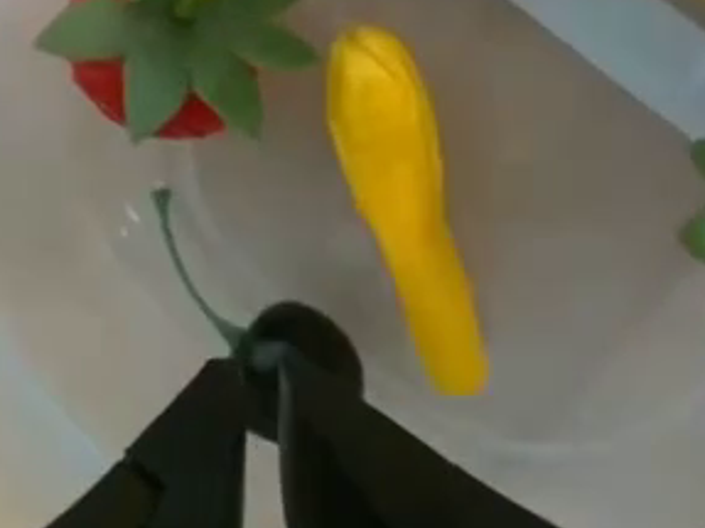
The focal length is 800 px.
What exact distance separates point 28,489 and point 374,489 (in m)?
0.161

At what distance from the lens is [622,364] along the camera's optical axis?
0.506ft

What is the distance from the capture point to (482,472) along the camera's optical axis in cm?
16.7

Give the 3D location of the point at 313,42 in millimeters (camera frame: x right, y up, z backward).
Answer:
(-7, 39, -139)

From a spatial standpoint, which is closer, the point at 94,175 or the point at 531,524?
the point at 531,524

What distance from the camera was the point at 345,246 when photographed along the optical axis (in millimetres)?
155

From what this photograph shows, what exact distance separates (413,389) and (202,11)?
8.6 cm

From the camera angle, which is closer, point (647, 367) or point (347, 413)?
point (347, 413)

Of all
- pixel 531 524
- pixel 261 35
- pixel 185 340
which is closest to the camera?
pixel 531 524

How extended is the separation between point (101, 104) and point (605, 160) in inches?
3.24

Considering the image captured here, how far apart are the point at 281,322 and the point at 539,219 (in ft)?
0.157

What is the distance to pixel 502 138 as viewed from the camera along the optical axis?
142 mm

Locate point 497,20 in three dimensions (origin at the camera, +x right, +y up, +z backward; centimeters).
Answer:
(2.2, 3.9, -13.4)

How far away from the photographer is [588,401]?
15.8 cm

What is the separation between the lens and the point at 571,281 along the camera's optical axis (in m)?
0.150

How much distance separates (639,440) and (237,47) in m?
0.103

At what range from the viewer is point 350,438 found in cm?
8.1

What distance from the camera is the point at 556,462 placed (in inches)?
6.42

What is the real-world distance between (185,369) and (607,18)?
0.318 feet

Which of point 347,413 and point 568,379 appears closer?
point 347,413

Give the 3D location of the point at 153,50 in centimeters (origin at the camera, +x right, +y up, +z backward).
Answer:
(-2.9, 3.1, -11.1)

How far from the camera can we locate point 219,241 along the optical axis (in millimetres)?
158

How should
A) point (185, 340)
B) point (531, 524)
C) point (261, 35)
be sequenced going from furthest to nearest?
point (185, 340) → point (261, 35) → point (531, 524)
